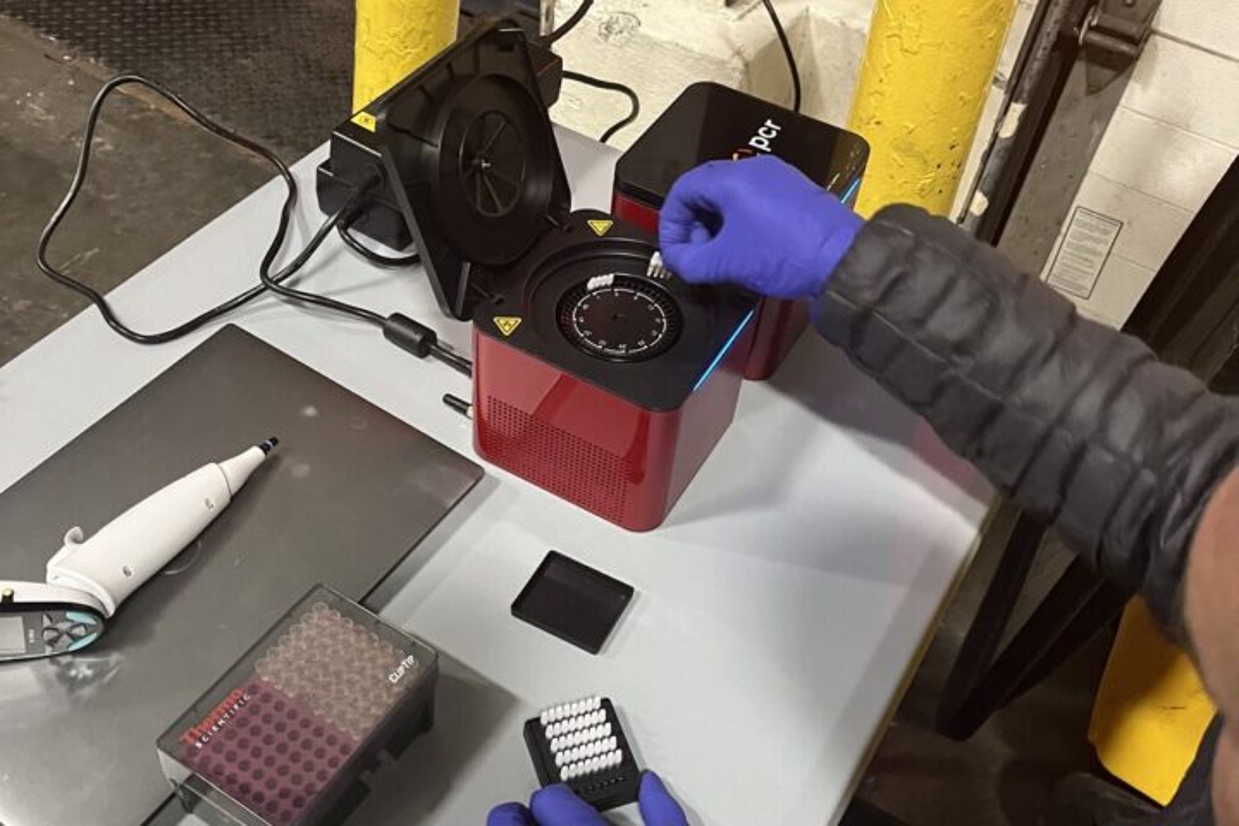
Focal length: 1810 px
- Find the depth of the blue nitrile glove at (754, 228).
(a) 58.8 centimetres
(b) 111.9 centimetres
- (b) 111.9 centimetres
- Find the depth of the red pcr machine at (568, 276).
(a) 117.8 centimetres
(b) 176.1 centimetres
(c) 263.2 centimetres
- (a) 117.8 centimetres
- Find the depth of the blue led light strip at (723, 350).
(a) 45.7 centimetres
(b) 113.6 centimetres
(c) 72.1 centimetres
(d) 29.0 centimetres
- (b) 113.6 centimetres
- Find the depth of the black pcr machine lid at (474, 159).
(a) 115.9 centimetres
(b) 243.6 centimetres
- (a) 115.9 centimetres
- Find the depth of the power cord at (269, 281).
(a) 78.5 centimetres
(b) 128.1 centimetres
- (b) 128.1 centimetres
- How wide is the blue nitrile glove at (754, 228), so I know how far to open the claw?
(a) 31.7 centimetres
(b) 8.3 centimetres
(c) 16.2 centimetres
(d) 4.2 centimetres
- (b) 8.3 centimetres
